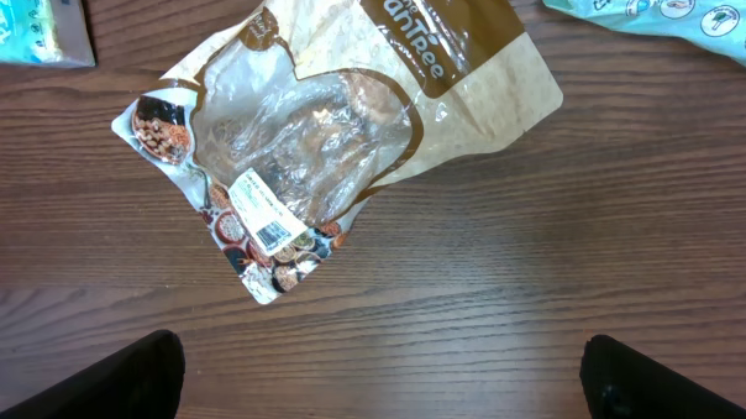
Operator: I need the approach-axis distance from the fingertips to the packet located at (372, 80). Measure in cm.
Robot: 14.2
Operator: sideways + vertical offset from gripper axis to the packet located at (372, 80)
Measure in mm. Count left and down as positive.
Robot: [11, -45]
